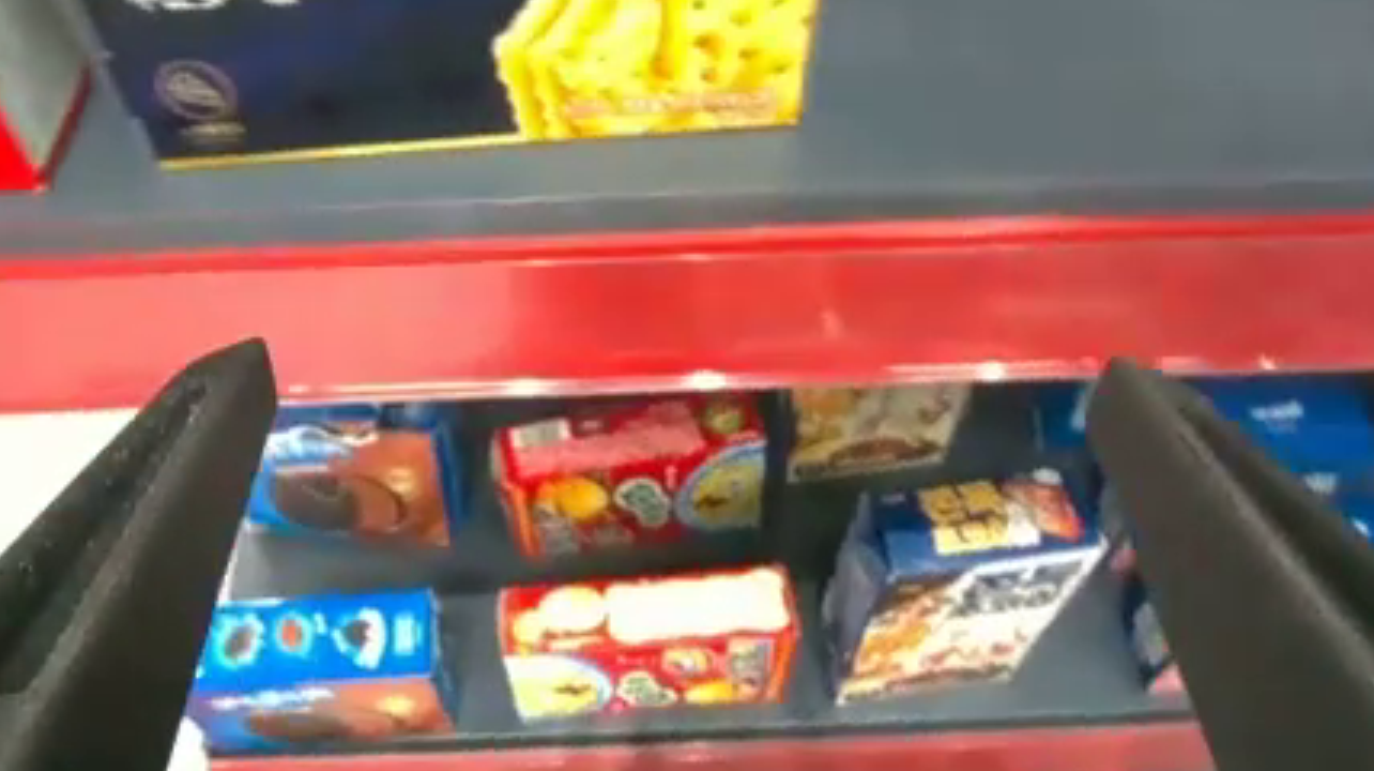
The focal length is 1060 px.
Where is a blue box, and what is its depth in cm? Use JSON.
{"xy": [322, 673], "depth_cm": 52.3}
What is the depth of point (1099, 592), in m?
0.613
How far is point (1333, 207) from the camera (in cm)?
24.8
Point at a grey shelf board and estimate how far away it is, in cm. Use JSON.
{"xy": [1150, 33], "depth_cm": 28.0}
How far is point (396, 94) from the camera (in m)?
0.235
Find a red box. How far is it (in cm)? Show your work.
Pixel: (637, 470)
Edges: (502, 488), (763, 455)
Apparent size = √((763 − 502)² + (488 − 455)²) = 263 px
True size ≈ 14.2 cm
Depth = focal length × true size ÷ apparent size = 1060 × 14.2 ÷ 263 = 57.2 cm
